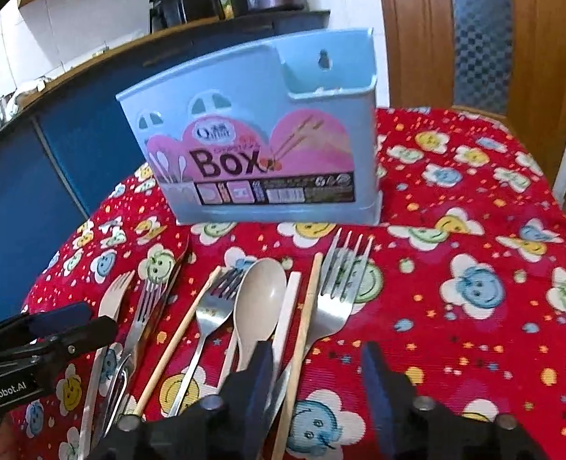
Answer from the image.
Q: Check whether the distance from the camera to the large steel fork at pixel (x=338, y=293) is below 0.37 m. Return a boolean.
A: True
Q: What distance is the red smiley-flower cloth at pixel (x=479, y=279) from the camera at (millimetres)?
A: 136 mm.
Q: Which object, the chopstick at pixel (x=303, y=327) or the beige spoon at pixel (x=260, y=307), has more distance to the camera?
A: The beige spoon.
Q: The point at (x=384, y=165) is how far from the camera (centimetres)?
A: 27.2 cm.
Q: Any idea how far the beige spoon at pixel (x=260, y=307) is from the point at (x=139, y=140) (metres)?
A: 0.171 m.
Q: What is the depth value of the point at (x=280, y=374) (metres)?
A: 0.131 m.
